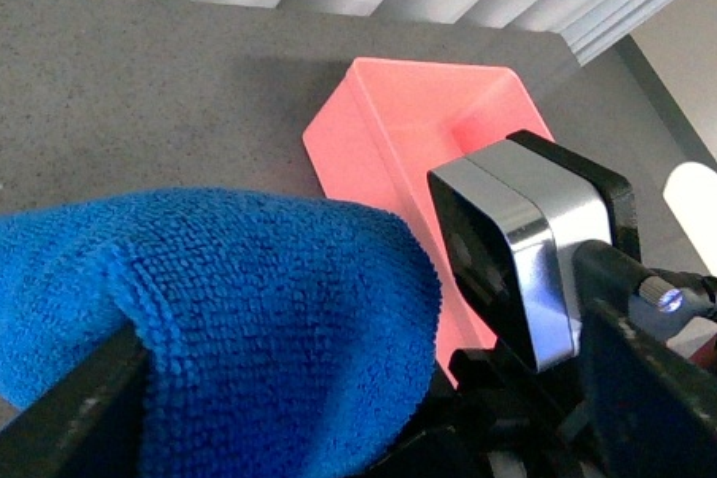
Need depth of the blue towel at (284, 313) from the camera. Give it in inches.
~4.1 inches
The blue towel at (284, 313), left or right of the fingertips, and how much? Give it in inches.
Left: 0.5 inches
